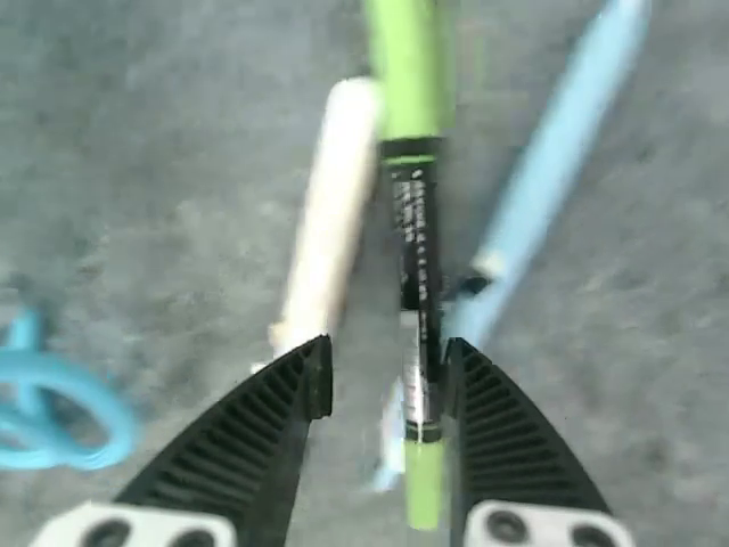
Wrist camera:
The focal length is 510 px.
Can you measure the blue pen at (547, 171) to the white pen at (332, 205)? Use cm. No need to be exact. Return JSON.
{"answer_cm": 5}
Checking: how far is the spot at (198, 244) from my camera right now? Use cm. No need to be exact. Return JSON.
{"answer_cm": 14}
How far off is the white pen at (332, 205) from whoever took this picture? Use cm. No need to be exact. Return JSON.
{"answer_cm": 13}
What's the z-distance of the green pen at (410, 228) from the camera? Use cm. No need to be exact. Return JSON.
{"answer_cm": 13}
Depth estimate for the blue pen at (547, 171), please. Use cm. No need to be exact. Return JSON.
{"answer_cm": 13}
